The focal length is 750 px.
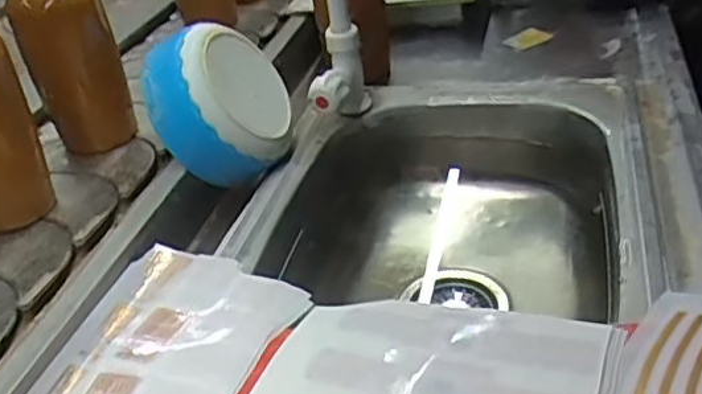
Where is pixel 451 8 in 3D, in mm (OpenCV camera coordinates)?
(129, -242, 968)

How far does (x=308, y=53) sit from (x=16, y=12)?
455 mm

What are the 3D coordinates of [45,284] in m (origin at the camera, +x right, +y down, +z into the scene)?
(-0.232, 0.067, 0.582)

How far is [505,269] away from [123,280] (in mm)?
351

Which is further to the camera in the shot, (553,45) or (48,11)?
(553,45)

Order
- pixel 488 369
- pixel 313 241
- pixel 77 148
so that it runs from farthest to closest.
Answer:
pixel 313 241, pixel 77 148, pixel 488 369

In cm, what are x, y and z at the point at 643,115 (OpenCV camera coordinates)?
(29.5, -8.2, 75.1)

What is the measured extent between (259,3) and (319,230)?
429 millimetres

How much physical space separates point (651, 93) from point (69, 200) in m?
0.604

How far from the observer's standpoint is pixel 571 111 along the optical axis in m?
0.789

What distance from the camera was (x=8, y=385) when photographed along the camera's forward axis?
494 millimetres

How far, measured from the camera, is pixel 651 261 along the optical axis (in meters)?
0.562

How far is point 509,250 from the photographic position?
0.745 metres

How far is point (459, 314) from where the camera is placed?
52.2 centimetres

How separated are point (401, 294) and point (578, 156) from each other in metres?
0.248

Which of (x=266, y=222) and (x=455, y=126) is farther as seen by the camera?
(x=455, y=126)

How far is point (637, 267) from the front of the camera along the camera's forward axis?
55.7 cm

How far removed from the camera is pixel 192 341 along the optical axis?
1.763 feet

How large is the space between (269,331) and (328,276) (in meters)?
0.367

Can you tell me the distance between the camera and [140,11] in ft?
3.452

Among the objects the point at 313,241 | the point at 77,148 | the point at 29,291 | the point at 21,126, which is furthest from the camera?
the point at 313,241

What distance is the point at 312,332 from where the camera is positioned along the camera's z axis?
0.522 m

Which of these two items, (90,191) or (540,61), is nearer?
(90,191)
